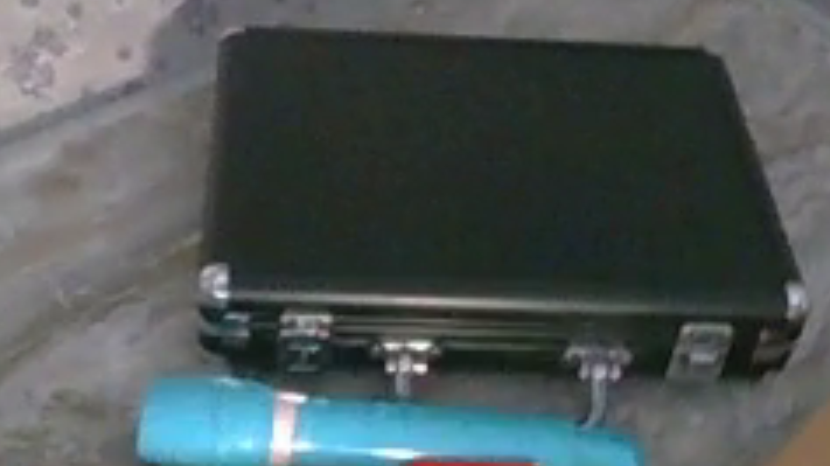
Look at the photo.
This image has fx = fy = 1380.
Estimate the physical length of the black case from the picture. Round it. 12 in
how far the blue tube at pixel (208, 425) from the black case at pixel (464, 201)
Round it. 7 in
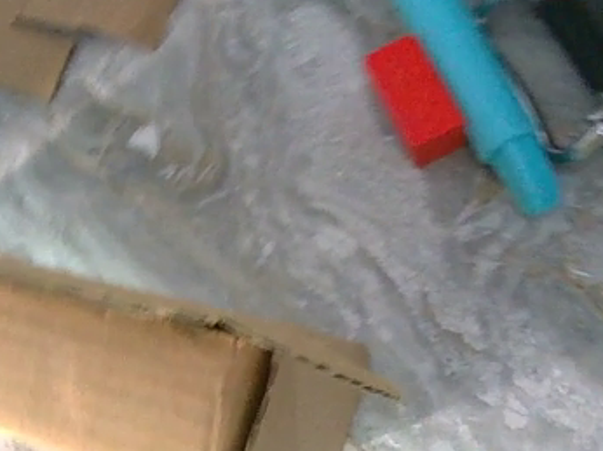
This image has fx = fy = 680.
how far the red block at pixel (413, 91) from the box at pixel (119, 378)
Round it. 9 in
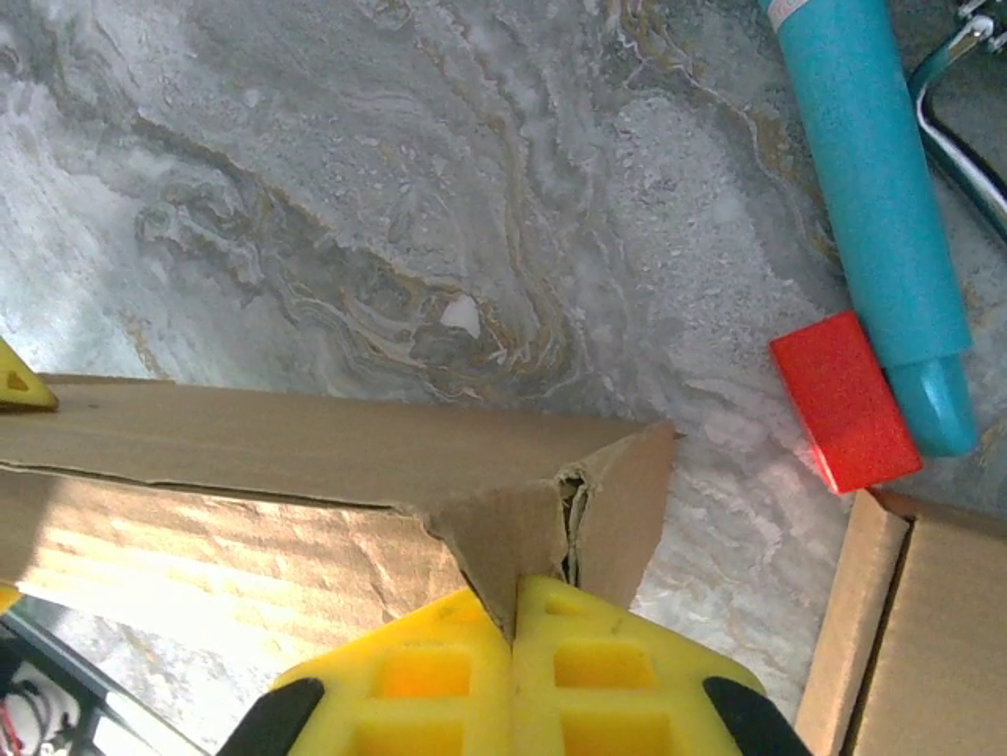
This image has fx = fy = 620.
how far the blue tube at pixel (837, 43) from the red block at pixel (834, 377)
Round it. 5 in
